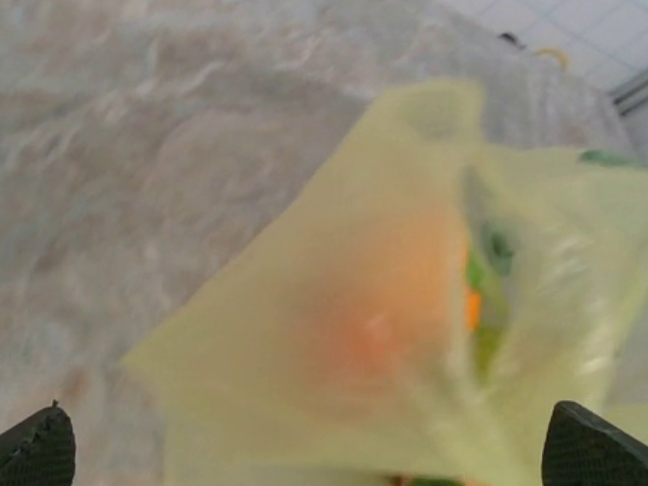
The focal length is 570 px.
**Question:** Does point <92, 353> lie beyond 10 cm of the camera? Answer yes or no.
**Answer:** yes

**Question:** Check whether the distance from the camera to point <76, 128> exceeds 20 cm. Answer yes or no.
**Answer:** yes

**Question:** How far does point <241, 237> lie from the point of view of this shot, in cm?
**Answer:** around 33.7 cm

**Question:** I'd like the distance from the camera to point <255, 139>. (in cm)
**Answer:** around 37.7 cm

**Question:** Looking at this photo, what's the depth of point <321, 12>, in cm?
**Answer:** around 48.3 cm

